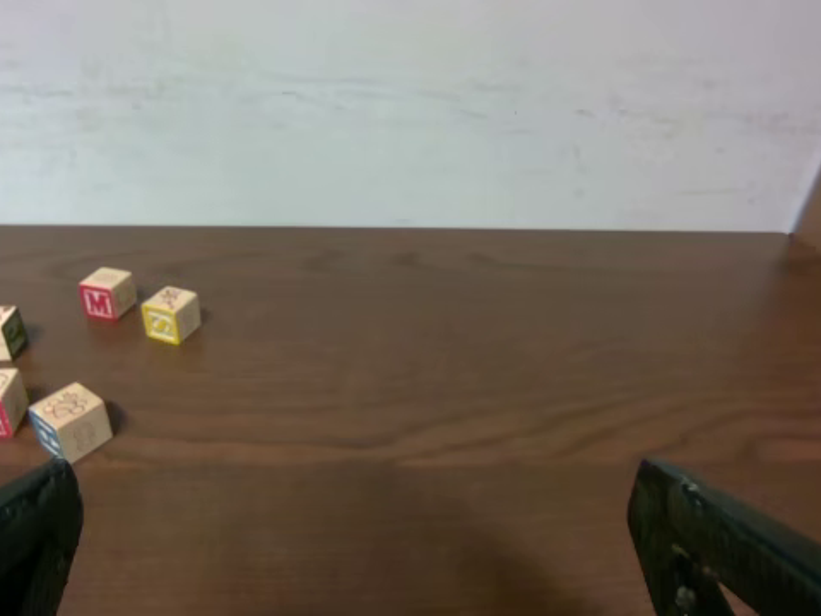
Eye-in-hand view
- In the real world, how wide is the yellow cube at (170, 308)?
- Roughly 41 mm.
